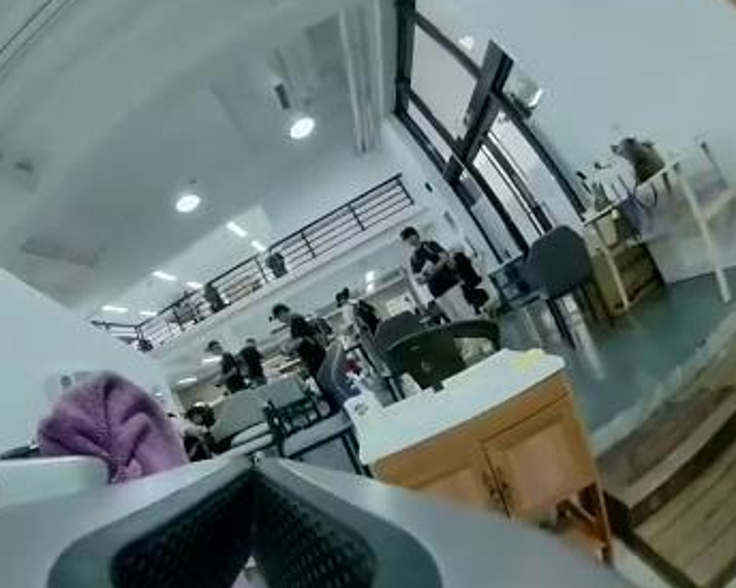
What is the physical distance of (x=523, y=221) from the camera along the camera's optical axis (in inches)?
180.93

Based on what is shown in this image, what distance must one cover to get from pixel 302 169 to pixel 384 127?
1819 mm

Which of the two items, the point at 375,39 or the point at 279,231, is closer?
the point at 375,39

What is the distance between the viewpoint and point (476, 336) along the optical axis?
146.2 centimetres

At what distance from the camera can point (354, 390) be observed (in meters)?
0.955

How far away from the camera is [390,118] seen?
19.834 feet

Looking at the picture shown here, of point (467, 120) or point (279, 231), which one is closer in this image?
point (467, 120)

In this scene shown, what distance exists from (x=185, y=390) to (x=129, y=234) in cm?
308.2

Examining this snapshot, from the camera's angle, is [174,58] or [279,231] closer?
[174,58]

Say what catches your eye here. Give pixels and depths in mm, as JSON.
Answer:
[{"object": "cabinet", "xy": [503, 456], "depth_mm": 845}]

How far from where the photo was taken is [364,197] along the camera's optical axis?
6.592 metres

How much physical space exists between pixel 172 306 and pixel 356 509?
22.188 feet

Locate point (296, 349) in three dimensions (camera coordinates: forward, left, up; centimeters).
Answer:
(339.1, 75.1, -60.2)

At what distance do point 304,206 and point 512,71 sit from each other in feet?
14.306

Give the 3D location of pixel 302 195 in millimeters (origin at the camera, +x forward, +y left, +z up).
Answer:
(6416, 1262, 2030)

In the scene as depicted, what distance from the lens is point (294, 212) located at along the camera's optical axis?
20.943 feet

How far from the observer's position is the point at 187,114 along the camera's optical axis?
3644 millimetres

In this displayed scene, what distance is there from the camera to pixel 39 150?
116.1 centimetres
